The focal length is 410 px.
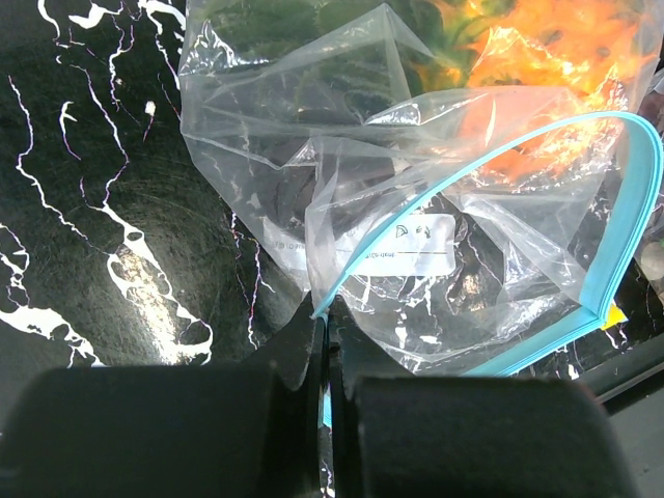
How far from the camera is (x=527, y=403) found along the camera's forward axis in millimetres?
34

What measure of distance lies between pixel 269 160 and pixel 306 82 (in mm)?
43

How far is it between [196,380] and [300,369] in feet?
0.15

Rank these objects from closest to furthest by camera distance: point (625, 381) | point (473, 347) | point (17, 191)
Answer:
1. point (17, 191)
2. point (473, 347)
3. point (625, 381)

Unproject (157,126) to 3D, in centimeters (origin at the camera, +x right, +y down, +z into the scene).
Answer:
(-9.0, -6.5, 20.6)

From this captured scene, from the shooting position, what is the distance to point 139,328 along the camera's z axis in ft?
0.71

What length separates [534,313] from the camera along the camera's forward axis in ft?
0.82

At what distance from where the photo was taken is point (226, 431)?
0.03m

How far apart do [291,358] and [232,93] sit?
0.17m

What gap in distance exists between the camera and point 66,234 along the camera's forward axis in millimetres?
201

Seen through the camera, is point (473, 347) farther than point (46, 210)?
Yes

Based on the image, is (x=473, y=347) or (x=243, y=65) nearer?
(x=243, y=65)

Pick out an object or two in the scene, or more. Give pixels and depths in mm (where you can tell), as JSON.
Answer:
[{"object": "dark round fruit", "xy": [301, 187], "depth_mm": 216}, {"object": "orange pineapple", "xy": [550, 62]}]

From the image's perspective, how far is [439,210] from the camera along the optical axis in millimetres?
244

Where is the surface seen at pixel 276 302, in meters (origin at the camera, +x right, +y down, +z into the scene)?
(-0.033, 0.028, 0.233)

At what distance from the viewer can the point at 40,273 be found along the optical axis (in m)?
0.20

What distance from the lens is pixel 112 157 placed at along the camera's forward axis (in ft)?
0.66

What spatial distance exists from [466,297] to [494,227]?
0.161ft
